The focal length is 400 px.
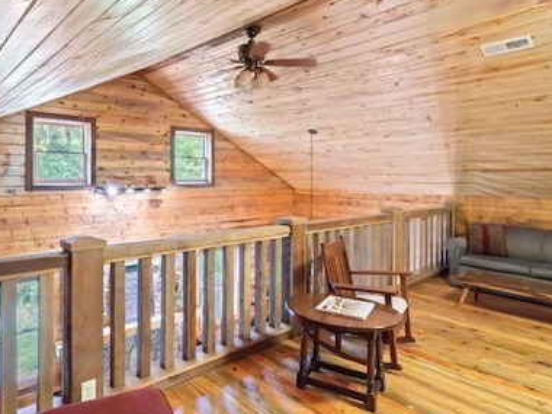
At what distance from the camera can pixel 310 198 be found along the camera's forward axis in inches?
310

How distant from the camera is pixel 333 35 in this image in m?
3.68

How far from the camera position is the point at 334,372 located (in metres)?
2.75

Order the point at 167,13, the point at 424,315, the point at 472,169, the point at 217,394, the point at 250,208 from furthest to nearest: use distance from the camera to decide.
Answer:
the point at 250,208 → the point at 472,169 → the point at 424,315 → the point at 217,394 → the point at 167,13

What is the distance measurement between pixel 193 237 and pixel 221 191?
4324 millimetres

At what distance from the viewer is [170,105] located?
6084mm

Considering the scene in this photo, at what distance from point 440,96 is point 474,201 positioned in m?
2.26

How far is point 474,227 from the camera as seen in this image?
211 inches

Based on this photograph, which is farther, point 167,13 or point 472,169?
point 472,169

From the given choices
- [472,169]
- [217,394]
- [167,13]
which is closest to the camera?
[167,13]

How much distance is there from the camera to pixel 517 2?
2835mm

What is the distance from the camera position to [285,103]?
5138 mm

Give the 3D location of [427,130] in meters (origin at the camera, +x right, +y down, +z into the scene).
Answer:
(1.66, -0.85, 4.62)

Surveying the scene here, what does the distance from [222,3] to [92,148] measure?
4.11 m

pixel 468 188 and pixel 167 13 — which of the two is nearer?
pixel 167 13

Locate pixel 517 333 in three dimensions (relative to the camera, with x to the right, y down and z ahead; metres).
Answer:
(2.09, 1.11, 3.71)

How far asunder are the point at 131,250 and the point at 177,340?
2893 millimetres

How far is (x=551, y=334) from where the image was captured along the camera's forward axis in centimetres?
371

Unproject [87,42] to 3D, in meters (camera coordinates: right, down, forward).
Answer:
(-0.79, -0.68, 1.60)

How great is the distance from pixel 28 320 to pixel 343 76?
4.90 m

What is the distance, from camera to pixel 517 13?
294 centimetres

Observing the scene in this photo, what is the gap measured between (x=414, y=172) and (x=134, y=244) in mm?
4410

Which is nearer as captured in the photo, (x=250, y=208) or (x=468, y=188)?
(x=468, y=188)
